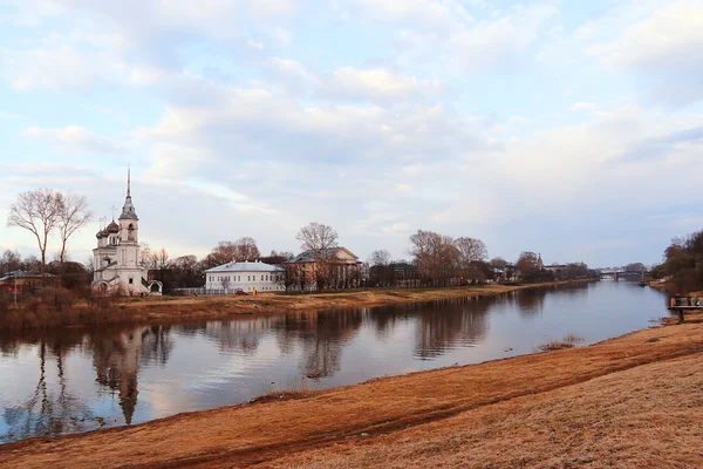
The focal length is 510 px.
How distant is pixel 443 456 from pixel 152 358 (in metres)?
27.5

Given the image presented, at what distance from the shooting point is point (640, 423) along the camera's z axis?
936 centimetres

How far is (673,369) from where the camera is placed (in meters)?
14.3

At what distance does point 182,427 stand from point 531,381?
12.0 m

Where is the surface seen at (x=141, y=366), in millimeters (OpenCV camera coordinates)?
(-12278, 7695, 29484)

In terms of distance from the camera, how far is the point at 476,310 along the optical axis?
218 feet

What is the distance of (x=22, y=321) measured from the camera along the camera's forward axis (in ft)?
155

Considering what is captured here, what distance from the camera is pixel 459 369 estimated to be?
2328cm

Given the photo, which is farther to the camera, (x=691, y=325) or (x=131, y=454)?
(x=691, y=325)

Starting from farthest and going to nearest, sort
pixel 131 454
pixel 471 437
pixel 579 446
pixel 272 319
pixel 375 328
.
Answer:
pixel 272 319
pixel 375 328
pixel 131 454
pixel 471 437
pixel 579 446

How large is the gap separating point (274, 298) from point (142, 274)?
879 inches

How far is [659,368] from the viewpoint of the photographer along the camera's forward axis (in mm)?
15141

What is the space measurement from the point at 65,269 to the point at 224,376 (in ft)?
206

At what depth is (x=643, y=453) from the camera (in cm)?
772

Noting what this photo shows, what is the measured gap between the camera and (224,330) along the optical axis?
4862 centimetres

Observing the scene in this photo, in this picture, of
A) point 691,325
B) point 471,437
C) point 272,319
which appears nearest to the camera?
point 471,437

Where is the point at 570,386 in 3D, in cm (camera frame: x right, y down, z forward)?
(679, 471, 1569)

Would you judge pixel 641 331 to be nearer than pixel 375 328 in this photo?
Yes

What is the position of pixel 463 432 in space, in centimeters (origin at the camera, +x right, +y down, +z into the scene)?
(250, 441, 1128)

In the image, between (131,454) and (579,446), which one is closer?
(579,446)

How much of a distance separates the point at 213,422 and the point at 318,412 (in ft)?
11.2

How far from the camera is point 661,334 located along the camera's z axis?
28969mm

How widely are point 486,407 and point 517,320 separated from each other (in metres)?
40.1
